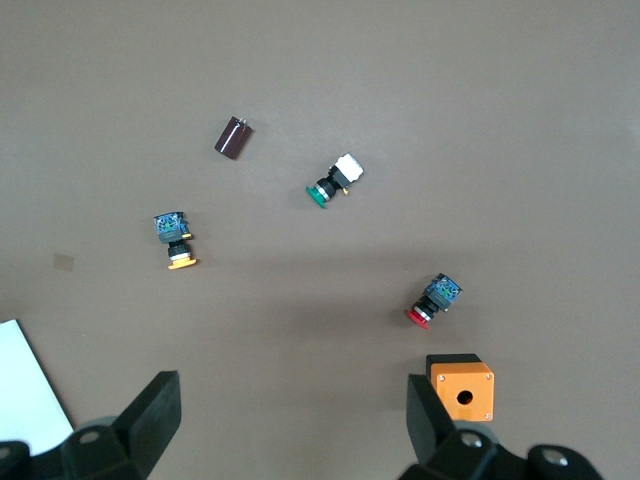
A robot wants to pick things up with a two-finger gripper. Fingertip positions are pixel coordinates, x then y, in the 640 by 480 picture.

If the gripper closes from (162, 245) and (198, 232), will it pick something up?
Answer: Yes

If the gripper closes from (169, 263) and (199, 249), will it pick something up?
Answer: Yes

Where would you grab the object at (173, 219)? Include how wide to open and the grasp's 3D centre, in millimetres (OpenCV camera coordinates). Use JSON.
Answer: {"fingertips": [[156, 244], [203, 233]], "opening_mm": 70, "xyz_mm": [-206, -4, 557]}

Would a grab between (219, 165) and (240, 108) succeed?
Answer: Yes

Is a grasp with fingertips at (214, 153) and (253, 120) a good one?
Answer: Yes

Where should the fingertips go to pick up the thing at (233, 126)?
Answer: [[219, 129], [249, 148]]

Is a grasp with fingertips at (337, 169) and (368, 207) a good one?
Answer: No

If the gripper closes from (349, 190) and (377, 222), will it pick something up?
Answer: No

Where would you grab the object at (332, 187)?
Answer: [[322, 166], [350, 198]]

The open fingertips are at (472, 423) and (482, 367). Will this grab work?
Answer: No

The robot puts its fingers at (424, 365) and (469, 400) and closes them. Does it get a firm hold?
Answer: No

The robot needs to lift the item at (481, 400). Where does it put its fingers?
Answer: [[438, 396], [493, 365]]

